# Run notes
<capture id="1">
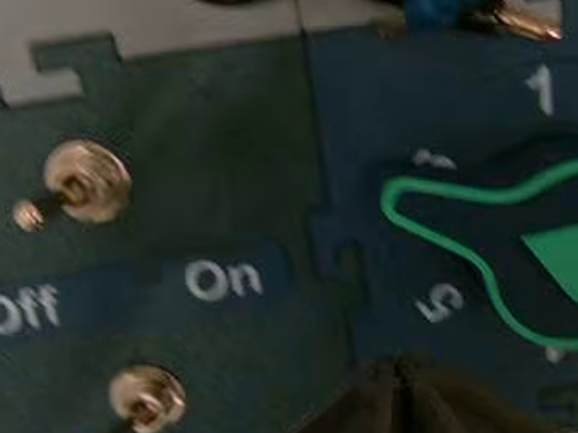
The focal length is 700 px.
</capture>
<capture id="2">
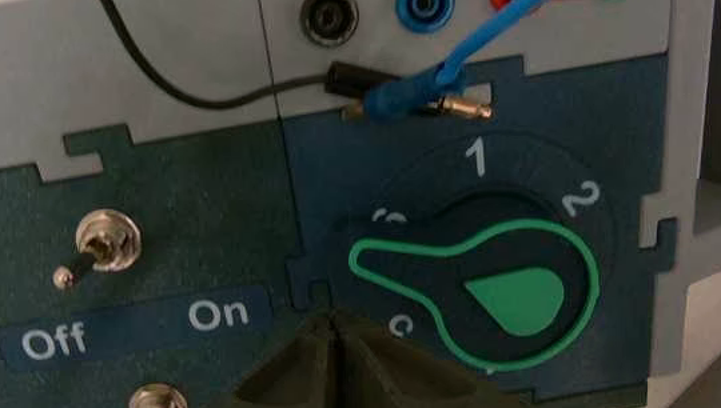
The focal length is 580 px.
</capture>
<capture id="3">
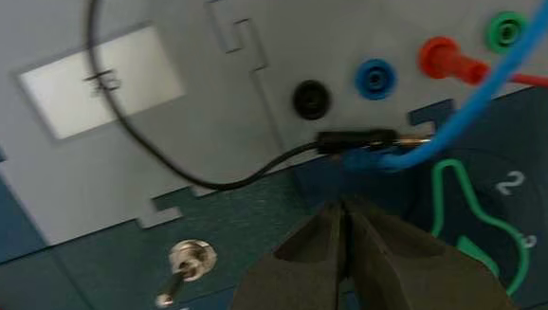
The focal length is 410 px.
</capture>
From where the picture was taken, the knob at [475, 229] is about 15.3 cm away.
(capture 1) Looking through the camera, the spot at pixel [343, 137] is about 15.2 cm away.
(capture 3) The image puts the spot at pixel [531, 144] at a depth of 14.5 cm.
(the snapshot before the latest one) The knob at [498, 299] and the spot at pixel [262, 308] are 6.3 cm apart.
